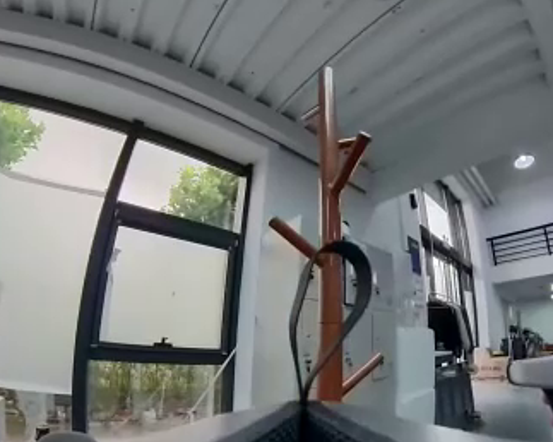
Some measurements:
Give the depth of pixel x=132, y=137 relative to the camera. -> 1.761 m
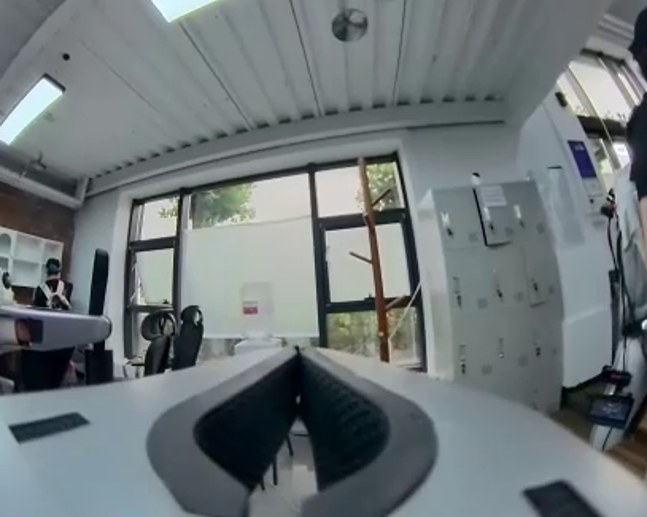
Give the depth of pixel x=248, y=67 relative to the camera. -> 1.474 m
